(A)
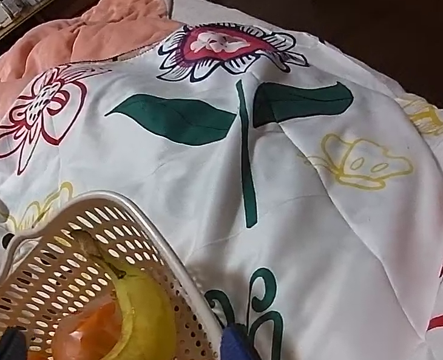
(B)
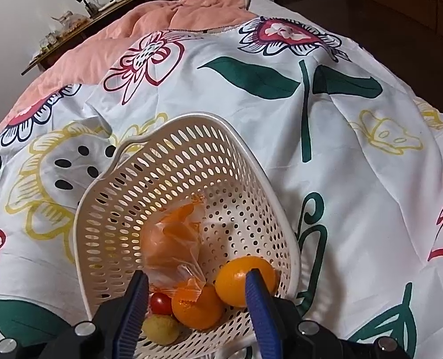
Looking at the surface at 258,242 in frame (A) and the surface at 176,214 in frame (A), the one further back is the surface at 176,214 in frame (A).
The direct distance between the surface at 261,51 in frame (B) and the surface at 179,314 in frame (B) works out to 16.0 inches.
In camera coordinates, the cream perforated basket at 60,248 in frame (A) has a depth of 8.6 inches.
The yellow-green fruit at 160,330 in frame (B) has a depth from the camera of 7.1 inches.
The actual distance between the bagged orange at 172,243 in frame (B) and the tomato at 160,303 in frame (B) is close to 2.1 inches.
